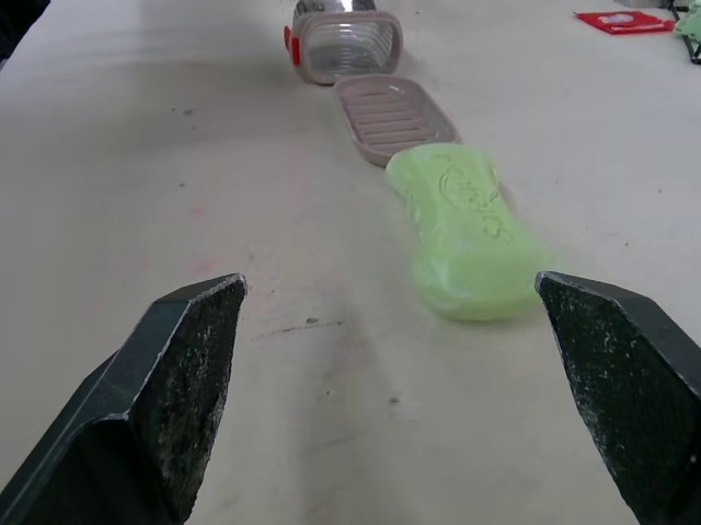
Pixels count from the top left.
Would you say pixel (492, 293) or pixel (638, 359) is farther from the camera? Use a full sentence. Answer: Seen from the camera, of pixel (492, 293) and pixel (638, 359) the further one is pixel (492, 293).
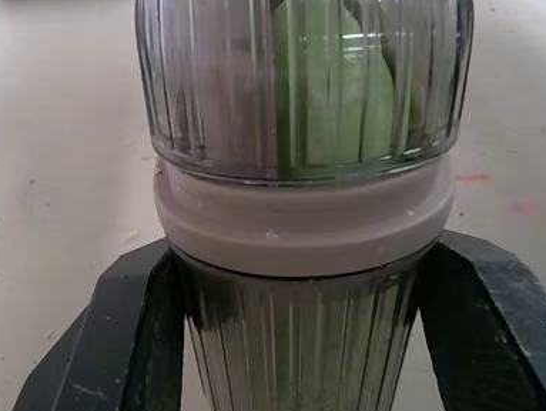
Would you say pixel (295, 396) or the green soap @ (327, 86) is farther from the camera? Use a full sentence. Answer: Seen from the camera, of pixel (295, 396) and the green soap @ (327, 86) the further one is pixel (295, 396).
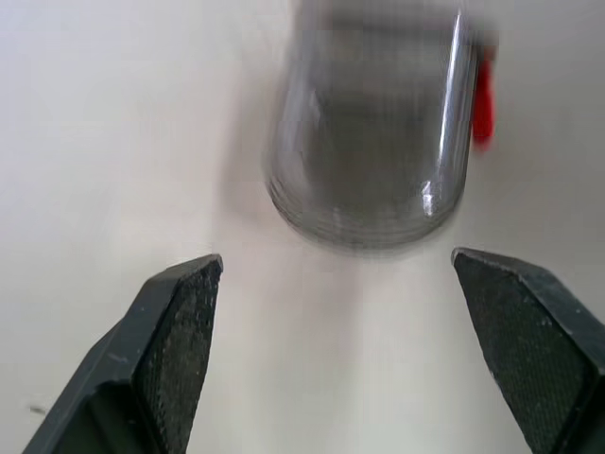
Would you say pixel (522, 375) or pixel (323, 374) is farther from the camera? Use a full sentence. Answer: Seen from the camera, of pixel (522, 375) and pixel (323, 374) the further one is pixel (323, 374).
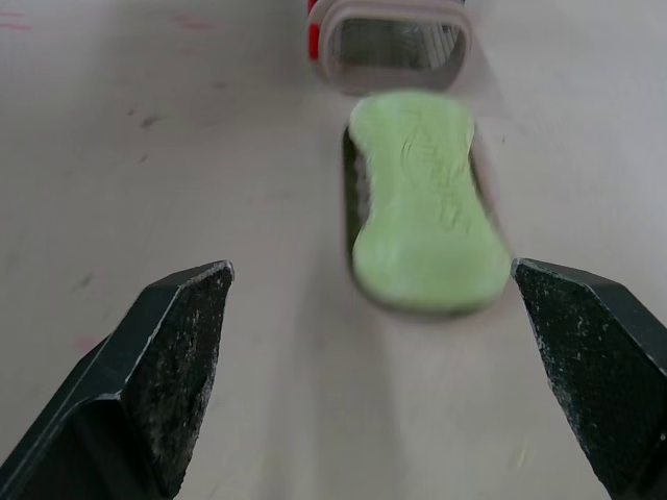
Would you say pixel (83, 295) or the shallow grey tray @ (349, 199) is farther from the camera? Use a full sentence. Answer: Seen from the camera, of pixel (83, 295) and the shallow grey tray @ (349, 199) the further one is the shallow grey tray @ (349, 199).
